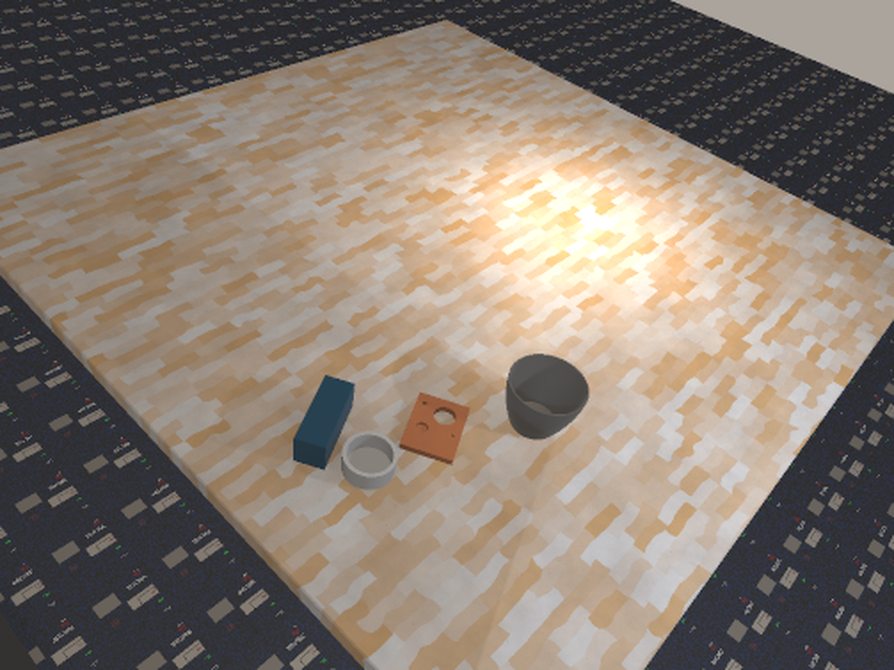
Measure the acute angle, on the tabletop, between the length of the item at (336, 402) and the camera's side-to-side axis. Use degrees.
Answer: around 77 deg
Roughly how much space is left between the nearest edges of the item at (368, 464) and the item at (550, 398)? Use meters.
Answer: around 0.149 metres
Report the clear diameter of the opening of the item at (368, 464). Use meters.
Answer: around 0.054 metres
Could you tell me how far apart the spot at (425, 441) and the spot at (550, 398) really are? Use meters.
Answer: around 0.181 metres
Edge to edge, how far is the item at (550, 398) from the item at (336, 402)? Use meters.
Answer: around 0.182 metres
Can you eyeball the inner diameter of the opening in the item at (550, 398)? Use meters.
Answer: around 0.095 metres
